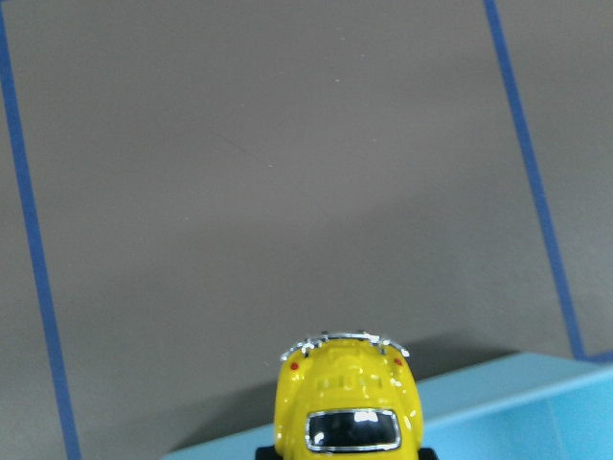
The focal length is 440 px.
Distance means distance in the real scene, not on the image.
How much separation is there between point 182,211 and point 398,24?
0.23 metres

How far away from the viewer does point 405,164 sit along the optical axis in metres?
0.35

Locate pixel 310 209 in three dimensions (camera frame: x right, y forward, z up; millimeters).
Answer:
(3, 346, 15)

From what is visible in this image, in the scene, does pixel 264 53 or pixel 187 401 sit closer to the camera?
pixel 187 401

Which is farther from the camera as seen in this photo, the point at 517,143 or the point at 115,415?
the point at 517,143

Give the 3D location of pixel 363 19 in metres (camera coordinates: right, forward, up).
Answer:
(0.046, 0.358, 0.169)

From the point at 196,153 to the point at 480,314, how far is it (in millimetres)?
255

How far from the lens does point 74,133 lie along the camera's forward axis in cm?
34.6

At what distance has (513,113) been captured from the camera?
35.6cm

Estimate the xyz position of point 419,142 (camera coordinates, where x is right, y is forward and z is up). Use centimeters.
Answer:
(8.9, 35.2, 6.9)

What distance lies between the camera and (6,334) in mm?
333

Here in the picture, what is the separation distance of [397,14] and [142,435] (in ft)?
1.26

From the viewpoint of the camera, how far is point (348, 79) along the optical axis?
13.96 inches

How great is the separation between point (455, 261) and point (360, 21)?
207mm

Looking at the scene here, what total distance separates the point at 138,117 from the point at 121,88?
0.089ft

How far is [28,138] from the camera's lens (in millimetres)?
346

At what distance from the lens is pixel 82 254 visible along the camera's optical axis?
1.114 ft

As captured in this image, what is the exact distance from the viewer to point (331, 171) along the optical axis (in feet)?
1.15

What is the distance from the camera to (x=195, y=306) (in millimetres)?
338

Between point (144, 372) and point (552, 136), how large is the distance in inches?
14.56

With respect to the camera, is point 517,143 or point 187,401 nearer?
point 187,401
